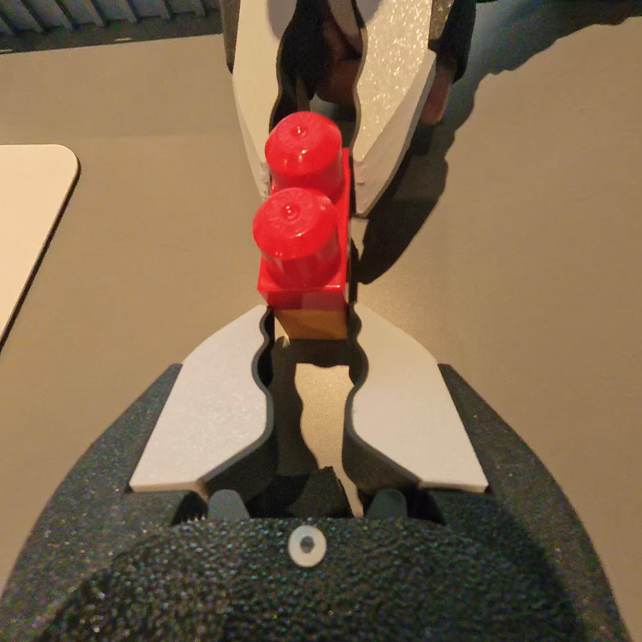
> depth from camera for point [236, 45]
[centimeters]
13.3cm
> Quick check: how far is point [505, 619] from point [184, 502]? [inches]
2.0in
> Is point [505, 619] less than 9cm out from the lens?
yes
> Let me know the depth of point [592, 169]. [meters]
0.181m
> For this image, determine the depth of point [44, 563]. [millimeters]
47mm
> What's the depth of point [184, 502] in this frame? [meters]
0.053m
